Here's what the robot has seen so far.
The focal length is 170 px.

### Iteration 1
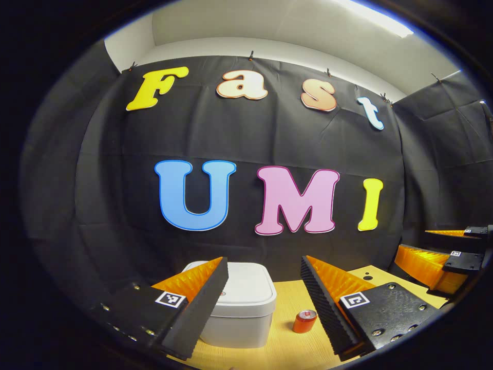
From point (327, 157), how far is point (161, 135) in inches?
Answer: It's about 29 inches.
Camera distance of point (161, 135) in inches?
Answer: Depth: 25 inches.

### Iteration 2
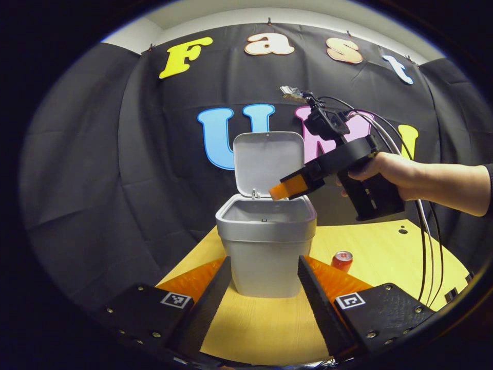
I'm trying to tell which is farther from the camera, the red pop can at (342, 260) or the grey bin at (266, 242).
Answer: The red pop can sits farther back.
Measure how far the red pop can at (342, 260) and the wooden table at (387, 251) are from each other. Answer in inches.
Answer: Roughly 13 inches in a straight line.
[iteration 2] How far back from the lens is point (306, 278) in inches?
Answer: The depth is 4 inches.
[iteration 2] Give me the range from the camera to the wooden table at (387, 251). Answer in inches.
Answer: It's about 17 inches away.
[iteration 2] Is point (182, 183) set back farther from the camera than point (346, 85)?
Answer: Yes.
